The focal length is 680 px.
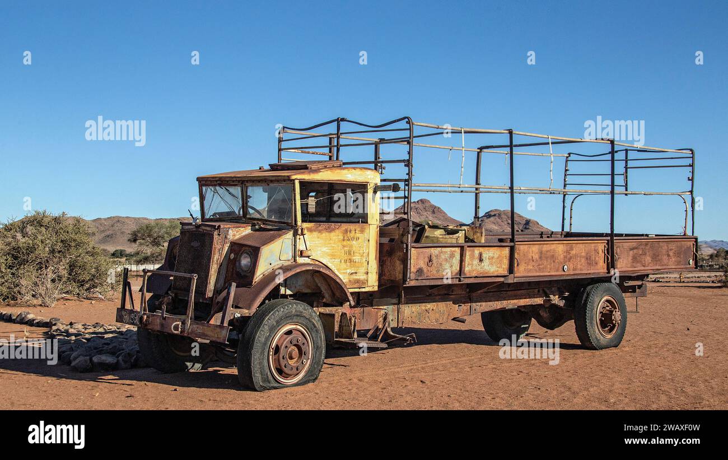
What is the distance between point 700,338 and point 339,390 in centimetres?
789

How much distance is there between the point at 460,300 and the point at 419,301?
809 millimetres

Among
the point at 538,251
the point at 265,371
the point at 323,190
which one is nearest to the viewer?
the point at 265,371

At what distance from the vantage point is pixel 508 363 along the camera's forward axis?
9773 millimetres

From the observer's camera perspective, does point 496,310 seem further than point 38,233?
No

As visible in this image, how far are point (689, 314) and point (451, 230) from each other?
30.0ft

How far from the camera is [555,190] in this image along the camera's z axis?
1091cm

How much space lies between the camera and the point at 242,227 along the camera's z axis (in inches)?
310

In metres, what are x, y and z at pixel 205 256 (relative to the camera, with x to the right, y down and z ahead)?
(-1.79, 0.30, 7.62)

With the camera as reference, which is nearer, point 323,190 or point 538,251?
point 323,190

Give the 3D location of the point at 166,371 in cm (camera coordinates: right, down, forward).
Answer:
(-251, 179, 857)

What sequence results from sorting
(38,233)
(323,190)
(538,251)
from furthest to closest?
1. (38,233)
2. (538,251)
3. (323,190)

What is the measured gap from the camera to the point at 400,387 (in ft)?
26.1

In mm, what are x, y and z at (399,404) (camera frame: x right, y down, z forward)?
(368, 1835, 7113)

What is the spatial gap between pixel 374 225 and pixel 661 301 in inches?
544

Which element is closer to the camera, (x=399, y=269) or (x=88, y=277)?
(x=399, y=269)

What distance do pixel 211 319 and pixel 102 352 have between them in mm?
3053

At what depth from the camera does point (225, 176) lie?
8.64m

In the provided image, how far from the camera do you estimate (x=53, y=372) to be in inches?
339

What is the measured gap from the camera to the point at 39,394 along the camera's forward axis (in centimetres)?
736

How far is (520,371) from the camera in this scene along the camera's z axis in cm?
918

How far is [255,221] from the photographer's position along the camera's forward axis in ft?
26.9

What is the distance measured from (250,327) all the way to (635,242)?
7.50 m
